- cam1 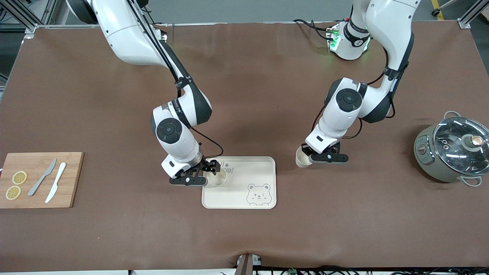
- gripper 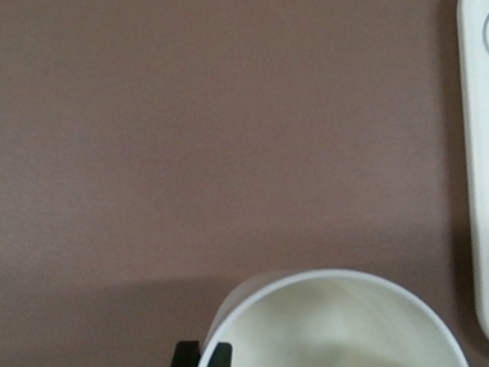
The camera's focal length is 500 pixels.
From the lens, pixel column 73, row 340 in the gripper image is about 24.8 cm away.
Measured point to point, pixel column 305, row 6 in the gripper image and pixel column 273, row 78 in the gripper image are 4.4 cm apart.
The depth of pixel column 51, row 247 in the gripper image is 25.2 cm.
